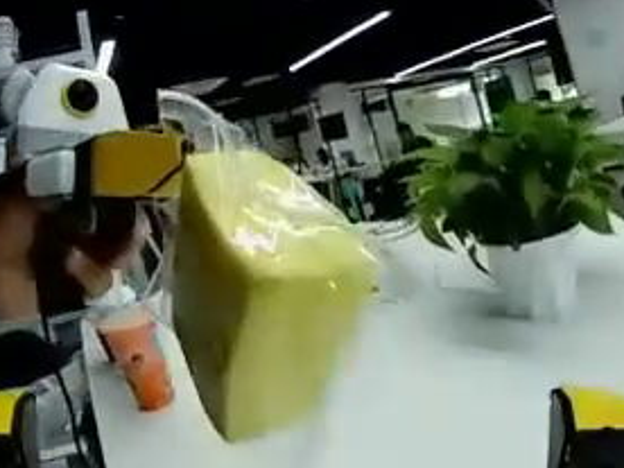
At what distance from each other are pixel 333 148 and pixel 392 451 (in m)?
5.577

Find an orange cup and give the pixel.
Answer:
(139,356)

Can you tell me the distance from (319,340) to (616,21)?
18.364 ft

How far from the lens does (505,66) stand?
5308 mm

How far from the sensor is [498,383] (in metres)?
0.549

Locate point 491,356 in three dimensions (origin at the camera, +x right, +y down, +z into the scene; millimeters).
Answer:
(252, 175, 625)

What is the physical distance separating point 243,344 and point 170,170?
0.307 ft

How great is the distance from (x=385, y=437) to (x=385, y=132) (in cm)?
541.3

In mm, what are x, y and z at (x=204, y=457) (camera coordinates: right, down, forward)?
(-133, 290, 554)

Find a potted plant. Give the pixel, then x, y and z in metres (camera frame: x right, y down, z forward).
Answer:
(527, 186), at (0.275, -0.056, 0.562)

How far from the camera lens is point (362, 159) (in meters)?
5.826

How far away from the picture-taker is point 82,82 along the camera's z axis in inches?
10.82

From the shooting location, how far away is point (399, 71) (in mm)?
6031

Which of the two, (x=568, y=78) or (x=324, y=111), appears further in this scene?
(x=324, y=111)

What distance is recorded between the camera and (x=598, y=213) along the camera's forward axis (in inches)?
23.22

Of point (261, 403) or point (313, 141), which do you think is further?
point (313, 141)

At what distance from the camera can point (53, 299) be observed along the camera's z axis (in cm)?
27.5

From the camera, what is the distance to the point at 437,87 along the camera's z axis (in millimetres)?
5461

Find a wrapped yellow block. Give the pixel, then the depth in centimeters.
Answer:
(263, 292), 12.2 centimeters
